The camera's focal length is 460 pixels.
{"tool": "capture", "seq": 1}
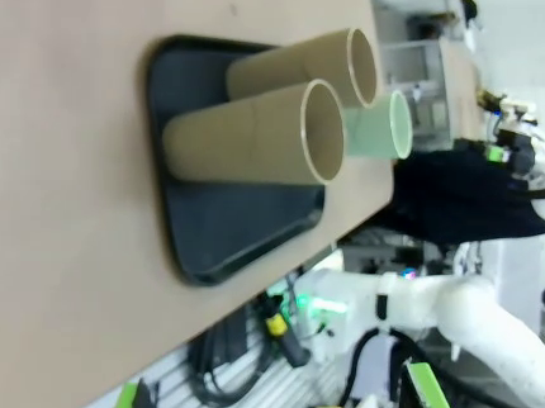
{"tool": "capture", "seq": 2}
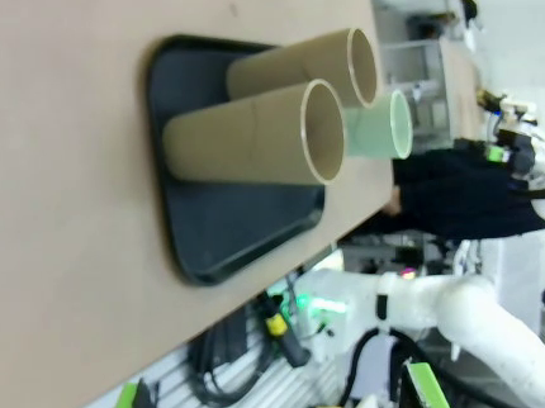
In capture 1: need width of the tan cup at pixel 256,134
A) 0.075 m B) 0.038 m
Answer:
A
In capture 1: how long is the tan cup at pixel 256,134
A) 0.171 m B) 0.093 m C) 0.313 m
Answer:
A
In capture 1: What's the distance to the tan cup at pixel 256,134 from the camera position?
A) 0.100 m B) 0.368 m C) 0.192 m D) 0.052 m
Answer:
B
